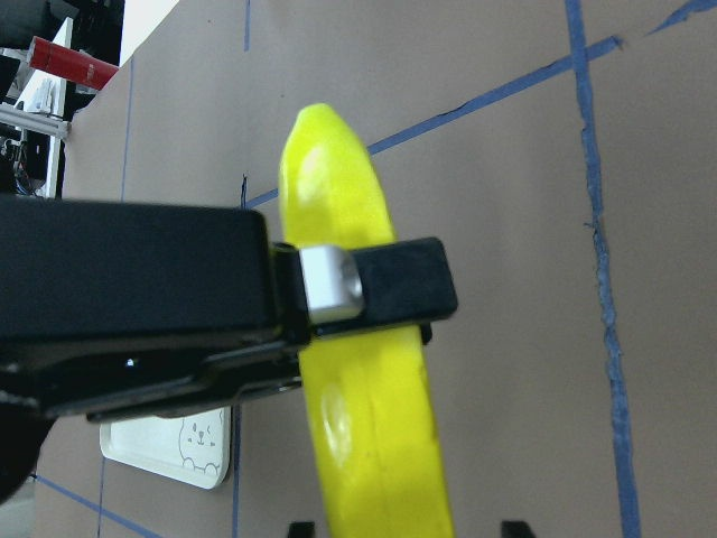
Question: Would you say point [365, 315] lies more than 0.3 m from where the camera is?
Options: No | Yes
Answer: No

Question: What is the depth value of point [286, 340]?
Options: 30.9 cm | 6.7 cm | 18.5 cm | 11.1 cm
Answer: 11.1 cm

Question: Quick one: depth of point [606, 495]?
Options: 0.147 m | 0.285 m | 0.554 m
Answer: 0.285 m

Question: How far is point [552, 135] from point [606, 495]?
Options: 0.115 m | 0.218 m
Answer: 0.218 m

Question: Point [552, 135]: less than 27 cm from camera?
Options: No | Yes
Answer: No

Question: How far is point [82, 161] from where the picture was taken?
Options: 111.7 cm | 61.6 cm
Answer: 111.7 cm

